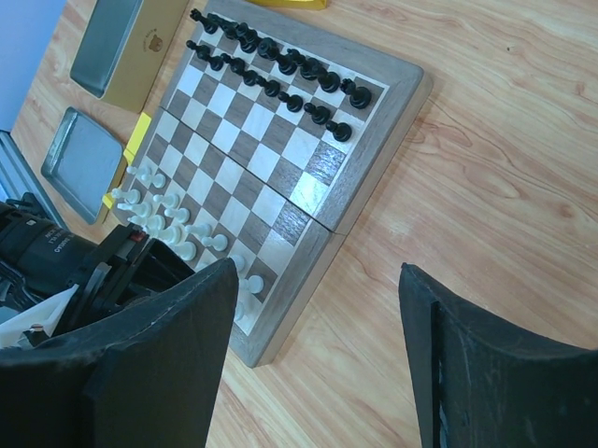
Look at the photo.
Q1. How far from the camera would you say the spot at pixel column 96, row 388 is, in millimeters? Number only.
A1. 65

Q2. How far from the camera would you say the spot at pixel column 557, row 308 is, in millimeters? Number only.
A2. 244

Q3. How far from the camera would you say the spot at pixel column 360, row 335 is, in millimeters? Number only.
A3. 323

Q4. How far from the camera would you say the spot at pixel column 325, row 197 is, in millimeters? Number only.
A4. 328

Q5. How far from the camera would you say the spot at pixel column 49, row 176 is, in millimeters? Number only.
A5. 658

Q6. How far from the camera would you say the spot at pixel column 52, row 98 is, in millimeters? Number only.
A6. 711

